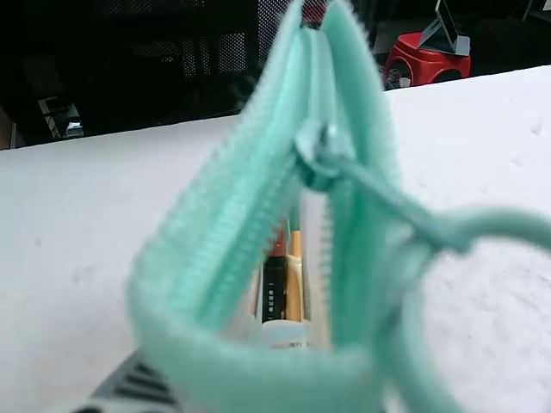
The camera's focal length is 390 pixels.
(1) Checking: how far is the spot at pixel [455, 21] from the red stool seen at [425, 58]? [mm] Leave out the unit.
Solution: 211
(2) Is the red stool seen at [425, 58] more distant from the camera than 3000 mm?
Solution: No.
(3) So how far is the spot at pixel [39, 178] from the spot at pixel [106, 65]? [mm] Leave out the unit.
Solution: 237
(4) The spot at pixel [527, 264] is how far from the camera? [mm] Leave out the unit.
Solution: 321
